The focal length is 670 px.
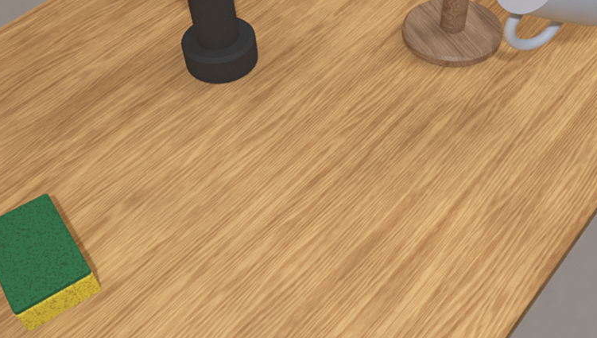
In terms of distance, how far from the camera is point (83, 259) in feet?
1.732

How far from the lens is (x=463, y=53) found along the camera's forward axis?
2.236 ft

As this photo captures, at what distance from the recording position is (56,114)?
2.235 feet

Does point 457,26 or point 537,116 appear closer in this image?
point 537,116

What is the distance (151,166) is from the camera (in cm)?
62.9

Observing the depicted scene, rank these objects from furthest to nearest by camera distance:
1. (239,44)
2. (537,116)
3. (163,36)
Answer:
(163,36) > (239,44) > (537,116)

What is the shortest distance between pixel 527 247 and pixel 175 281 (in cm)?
28.8

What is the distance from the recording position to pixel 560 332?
141.0 cm

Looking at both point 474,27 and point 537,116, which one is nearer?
point 537,116

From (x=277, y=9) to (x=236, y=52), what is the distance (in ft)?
0.404

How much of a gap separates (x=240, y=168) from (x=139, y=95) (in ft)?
0.493

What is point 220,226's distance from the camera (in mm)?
580

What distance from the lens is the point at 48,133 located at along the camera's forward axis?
26.19 inches

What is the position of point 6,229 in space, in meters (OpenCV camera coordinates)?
(-0.238, 0.049, 0.552)

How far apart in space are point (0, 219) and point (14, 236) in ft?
0.081

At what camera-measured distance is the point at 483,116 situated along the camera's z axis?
2.111 feet

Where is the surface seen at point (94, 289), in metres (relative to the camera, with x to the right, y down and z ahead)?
(-0.162, 0.096, 0.540)
